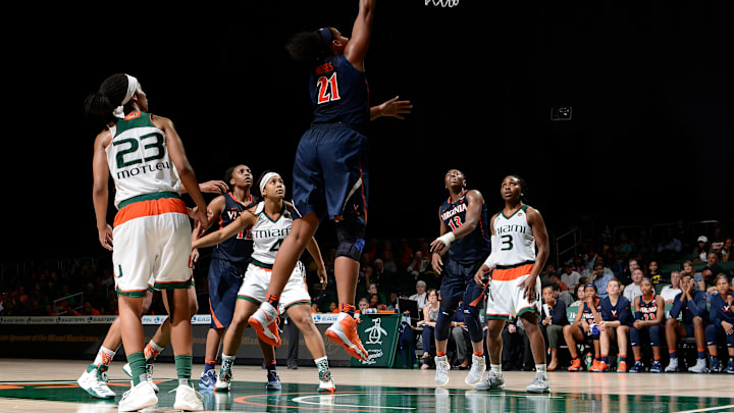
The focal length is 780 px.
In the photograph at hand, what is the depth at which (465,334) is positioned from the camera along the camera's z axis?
13.4 meters

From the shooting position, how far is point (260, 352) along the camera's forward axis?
14086 millimetres

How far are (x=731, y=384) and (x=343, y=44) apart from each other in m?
5.99

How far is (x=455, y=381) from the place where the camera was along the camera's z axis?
9281 mm

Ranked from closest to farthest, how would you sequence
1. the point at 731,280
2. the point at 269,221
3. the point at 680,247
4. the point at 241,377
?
the point at 269,221 → the point at 241,377 → the point at 731,280 → the point at 680,247

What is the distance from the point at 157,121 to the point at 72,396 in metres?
2.45

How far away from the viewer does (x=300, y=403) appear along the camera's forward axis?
5.39m

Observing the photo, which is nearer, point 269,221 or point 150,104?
point 269,221

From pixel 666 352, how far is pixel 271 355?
789cm

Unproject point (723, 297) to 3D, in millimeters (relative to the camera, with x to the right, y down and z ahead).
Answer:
(5205, 1325, 11430)

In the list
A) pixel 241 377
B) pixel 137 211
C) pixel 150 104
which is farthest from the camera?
pixel 150 104

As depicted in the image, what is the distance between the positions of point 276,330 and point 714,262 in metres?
10.0

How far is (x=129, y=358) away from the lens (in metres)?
4.49

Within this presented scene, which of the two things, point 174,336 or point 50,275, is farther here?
point 50,275

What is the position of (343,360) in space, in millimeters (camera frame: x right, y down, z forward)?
(-418, 2687, 13656)

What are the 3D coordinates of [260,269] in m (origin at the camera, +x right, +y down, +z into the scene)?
(-0.98, 0.58, 7.18)

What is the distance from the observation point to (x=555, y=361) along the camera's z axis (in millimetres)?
12617

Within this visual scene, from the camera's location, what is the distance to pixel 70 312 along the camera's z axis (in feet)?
59.2

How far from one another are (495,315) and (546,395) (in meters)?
1.21

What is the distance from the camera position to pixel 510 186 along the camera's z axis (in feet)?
25.6

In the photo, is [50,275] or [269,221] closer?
[269,221]

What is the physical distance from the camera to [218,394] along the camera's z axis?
6.43 m

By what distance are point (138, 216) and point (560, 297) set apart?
1009cm
